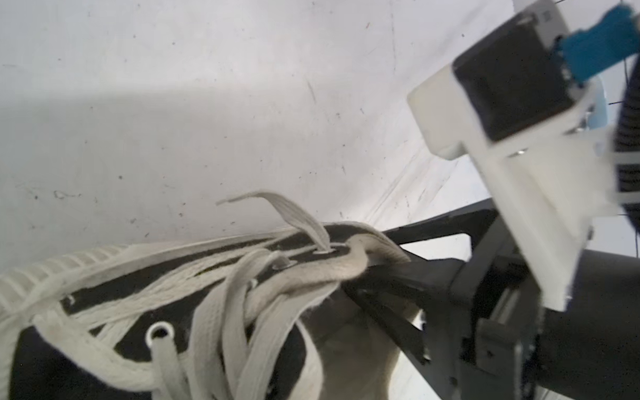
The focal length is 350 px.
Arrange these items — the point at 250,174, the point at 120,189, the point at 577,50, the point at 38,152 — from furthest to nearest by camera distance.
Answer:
the point at 250,174 > the point at 120,189 > the point at 38,152 > the point at 577,50

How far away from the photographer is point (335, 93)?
26.7 cm

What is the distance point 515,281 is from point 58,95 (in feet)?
0.665

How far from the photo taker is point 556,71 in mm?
115

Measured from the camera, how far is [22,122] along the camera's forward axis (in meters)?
0.136

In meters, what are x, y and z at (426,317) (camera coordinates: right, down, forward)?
(0.044, 0.047, 0.155)

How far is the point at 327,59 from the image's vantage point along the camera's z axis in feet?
0.864

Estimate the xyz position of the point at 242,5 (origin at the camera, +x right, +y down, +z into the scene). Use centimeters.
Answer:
(-4.7, -10.9, 21.5)

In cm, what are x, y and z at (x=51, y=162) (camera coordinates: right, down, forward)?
(-11.7, -1.5, 14.2)

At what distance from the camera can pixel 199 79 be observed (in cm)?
19.2

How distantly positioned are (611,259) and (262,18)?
0.209 metres

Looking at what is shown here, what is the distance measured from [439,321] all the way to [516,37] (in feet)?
0.323

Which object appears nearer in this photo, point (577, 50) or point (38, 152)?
point (577, 50)

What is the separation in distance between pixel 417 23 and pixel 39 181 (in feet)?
1.065

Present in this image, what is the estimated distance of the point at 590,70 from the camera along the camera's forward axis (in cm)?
11.9

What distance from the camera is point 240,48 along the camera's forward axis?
0.212m

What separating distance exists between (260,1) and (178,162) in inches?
4.38

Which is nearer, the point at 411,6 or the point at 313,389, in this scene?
the point at 313,389

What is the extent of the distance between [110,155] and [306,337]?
0.127 m

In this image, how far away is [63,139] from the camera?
0.146m

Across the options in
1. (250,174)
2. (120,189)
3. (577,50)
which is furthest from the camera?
(250,174)

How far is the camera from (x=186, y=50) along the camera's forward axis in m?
0.188

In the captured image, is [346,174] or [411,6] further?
[411,6]
